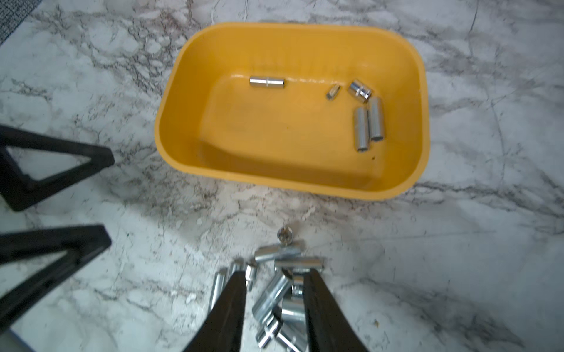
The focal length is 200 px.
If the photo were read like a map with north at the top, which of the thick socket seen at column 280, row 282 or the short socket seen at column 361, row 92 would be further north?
the short socket

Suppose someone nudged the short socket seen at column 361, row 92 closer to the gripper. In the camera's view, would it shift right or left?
left

